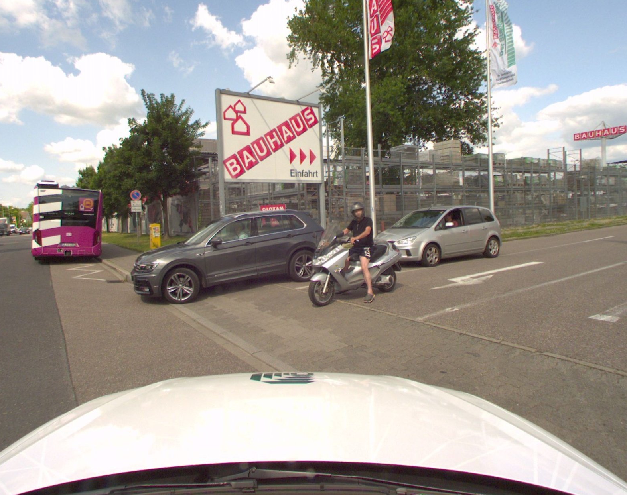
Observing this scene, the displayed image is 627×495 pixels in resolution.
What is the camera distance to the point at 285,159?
13.6m

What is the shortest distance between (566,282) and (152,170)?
22.8 meters

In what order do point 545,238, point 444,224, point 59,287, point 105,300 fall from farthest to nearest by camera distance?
1. point 545,238
2. point 444,224
3. point 59,287
4. point 105,300

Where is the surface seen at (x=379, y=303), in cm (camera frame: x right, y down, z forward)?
(99, 86, 635)

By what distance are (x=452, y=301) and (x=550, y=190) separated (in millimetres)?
25602

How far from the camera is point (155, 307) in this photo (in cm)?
700

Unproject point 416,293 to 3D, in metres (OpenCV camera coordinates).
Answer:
(1.73, 0.77, 6.97)

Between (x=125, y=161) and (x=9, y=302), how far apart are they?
1986cm

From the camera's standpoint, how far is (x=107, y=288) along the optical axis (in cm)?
910

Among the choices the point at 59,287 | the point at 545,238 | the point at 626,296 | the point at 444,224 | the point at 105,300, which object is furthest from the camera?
the point at 545,238

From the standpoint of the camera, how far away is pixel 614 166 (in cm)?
3695

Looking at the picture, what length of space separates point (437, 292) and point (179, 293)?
4.78 m

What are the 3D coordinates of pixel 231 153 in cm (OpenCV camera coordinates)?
(-274, -306, 1234)

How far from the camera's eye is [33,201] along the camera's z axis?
548 inches

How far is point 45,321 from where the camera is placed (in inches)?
231

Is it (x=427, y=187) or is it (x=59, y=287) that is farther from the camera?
(x=427, y=187)

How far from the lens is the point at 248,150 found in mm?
12660

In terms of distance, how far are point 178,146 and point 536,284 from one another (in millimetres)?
22052

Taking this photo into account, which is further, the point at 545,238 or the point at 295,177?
the point at 545,238

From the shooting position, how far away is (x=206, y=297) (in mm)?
7651

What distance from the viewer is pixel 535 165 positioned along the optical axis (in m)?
26.3

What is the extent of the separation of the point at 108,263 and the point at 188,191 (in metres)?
13.3

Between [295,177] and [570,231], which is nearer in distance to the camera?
[295,177]
